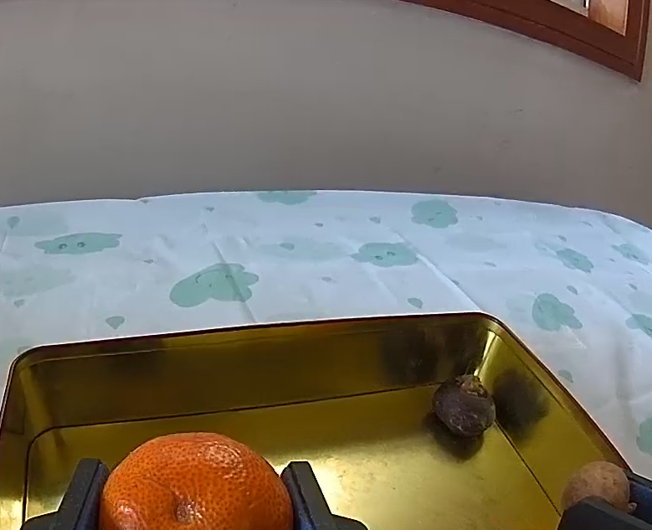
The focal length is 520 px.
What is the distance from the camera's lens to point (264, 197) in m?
0.498

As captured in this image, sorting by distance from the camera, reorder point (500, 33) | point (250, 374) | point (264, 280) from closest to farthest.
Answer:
point (250, 374), point (264, 280), point (500, 33)

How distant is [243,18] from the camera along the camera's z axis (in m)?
0.535

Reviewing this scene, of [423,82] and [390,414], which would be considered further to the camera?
[423,82]

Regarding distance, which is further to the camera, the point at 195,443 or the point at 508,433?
the point at 508,433

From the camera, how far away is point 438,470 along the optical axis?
0.230 metres

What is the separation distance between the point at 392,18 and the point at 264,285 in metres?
0.427

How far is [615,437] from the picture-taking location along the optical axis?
0.272m

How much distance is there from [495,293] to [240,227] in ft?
0.718

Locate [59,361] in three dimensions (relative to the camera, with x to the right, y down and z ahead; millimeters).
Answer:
(-108, 38, 186)

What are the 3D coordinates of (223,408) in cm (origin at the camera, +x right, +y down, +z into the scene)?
(-4.8, 6.8, 23.3)

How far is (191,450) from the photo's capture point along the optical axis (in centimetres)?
9.7

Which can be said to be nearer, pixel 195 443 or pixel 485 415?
pixel 195 443

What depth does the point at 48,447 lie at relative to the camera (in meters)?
0.193

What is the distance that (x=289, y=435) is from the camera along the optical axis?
232mm

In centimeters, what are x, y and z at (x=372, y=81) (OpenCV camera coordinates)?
(6.7, -23.0, 62.4)

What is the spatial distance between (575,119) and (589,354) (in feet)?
1.854

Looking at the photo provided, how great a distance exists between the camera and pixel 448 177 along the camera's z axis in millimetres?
728

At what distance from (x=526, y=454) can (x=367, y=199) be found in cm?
34.2

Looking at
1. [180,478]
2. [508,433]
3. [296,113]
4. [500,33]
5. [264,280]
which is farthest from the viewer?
[500,33]

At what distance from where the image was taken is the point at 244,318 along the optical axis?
31.6cm

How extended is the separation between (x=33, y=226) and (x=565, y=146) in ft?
2.566

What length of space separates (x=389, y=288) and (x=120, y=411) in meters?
0.228
